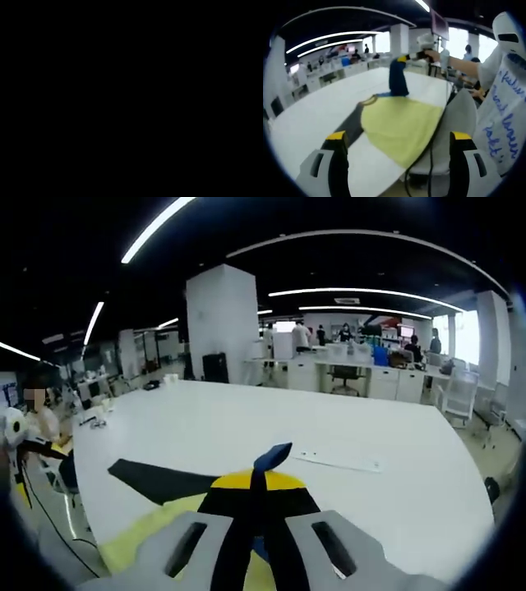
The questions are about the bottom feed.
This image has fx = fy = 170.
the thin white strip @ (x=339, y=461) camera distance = 445 mm
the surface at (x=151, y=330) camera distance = 4894 mm
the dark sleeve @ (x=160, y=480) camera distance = 391 mm
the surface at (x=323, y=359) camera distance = 2354 mm
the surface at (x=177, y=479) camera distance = 401 mm
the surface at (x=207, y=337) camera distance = 2961 mm
